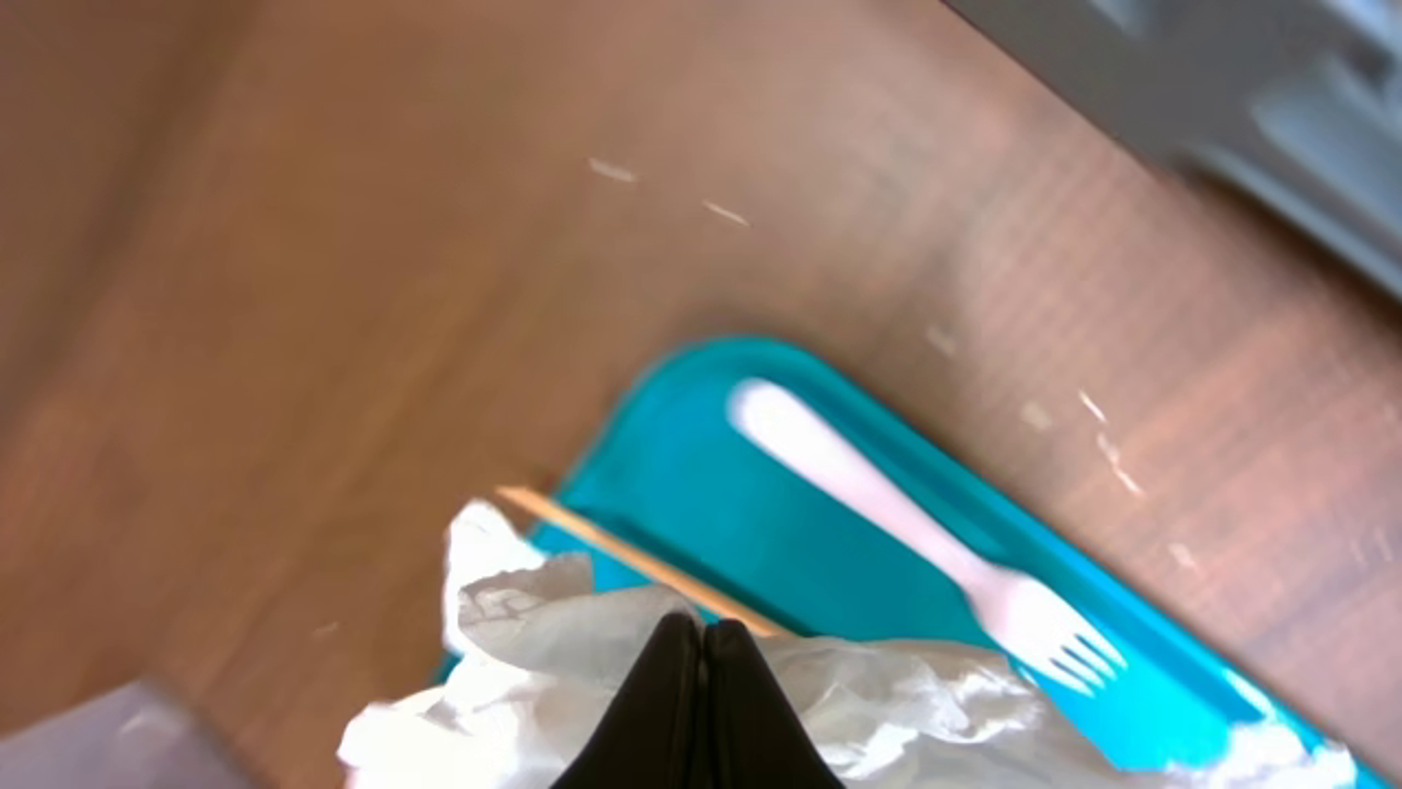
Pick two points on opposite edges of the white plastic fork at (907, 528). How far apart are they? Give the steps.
Actual size ≈ 16.4 cm
Edges: (732, 396), (1108, 680)
Size in the image = √((1108 - 732)² + (680 - 396)²) = 471 px
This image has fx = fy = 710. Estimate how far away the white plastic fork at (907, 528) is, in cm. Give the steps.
Distance from the camera = focal length × actual size / size in the image = 710 × 16.4 / 471 = 24.7 cm
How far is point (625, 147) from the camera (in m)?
0.26
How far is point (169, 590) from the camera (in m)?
0.35
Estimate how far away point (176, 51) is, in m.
0.29
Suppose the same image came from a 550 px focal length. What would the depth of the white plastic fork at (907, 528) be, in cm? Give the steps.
Distance from the camera = focal length × actual size / size in the image = 550 × 16.4 / 471 = 19.2 cm
